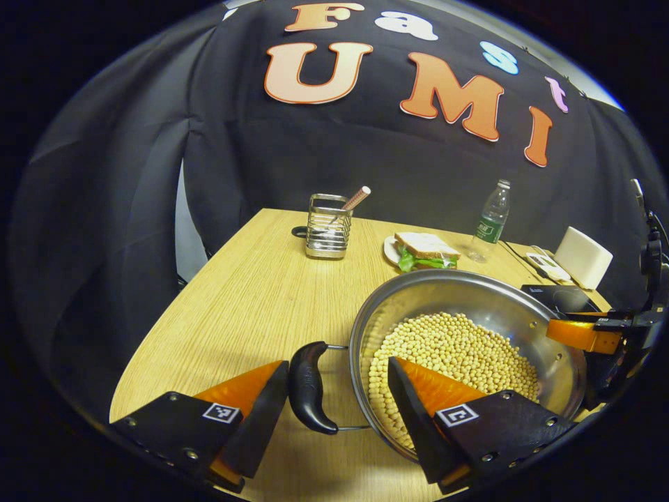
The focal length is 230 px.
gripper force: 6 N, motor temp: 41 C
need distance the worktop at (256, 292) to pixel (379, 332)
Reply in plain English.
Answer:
The direct distance between the worktop at (256, 292) and pixel (379, 332) works out to 6.4 inches.
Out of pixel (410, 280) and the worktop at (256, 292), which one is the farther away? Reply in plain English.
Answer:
Of pixel (410, 280) and the worktop at (256, 292), the camera is farther from the worktop at (256, 292).
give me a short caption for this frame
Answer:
A robot gripper reaches for the handle of a pan of beans on a table.
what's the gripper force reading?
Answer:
The gripper force is 6 N.
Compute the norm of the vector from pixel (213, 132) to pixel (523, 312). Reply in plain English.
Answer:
distance from pixel (213, 132) to pixel (523, 312) is roughly 33.6 inches
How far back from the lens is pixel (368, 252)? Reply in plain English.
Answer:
The distance from the camera to pixel (368, 252) comes out to 16.6 inches.
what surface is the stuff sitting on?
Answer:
a light wooden table
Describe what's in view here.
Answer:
A gripper with orange and black fingers is at the handle of a metal pan full of pale yellow beans on a wooden table. Behind the pan are a sandwich on a white plate, a clear bottle with a green label and a metal holder with a stick-like item in it. Black fabric hangs at the back, with colourful letters reading "Fast UMI".
